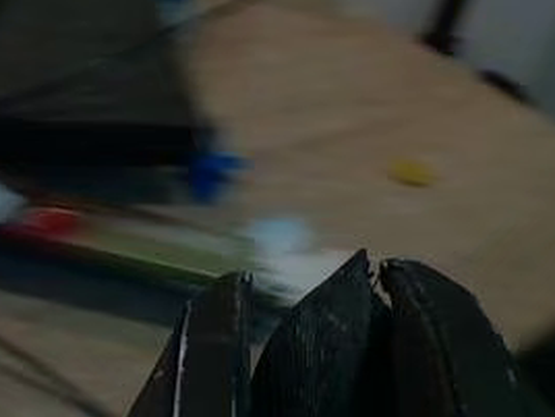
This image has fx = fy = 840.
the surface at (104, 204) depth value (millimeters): 317
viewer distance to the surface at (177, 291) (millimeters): 313
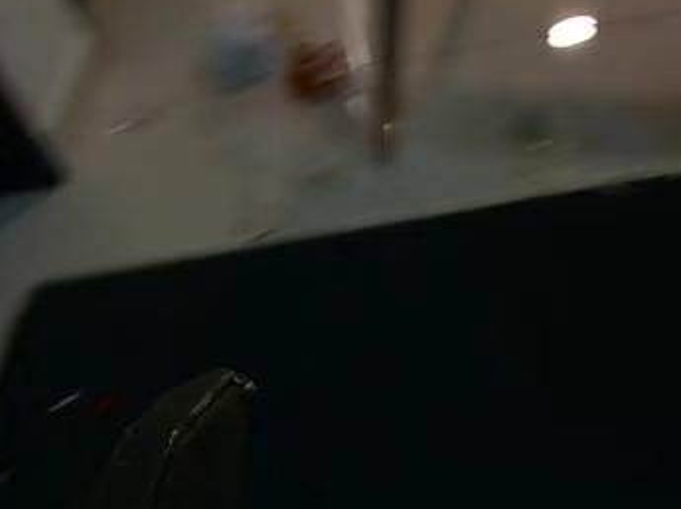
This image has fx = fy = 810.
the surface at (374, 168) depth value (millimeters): 1299
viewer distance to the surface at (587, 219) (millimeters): 1117
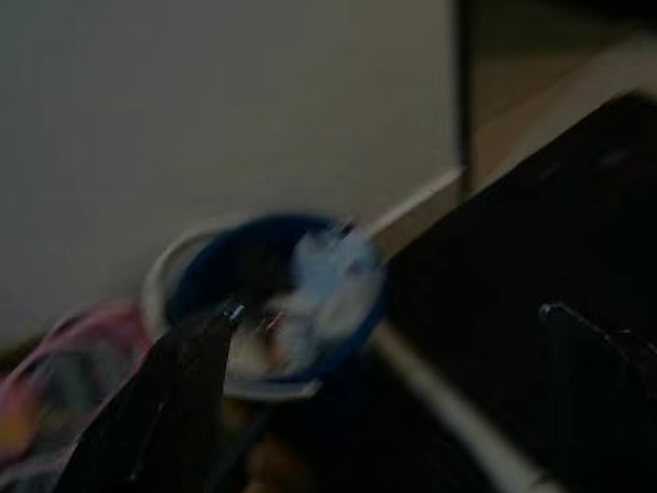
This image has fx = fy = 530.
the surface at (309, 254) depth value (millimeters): 786
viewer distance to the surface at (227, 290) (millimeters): 799
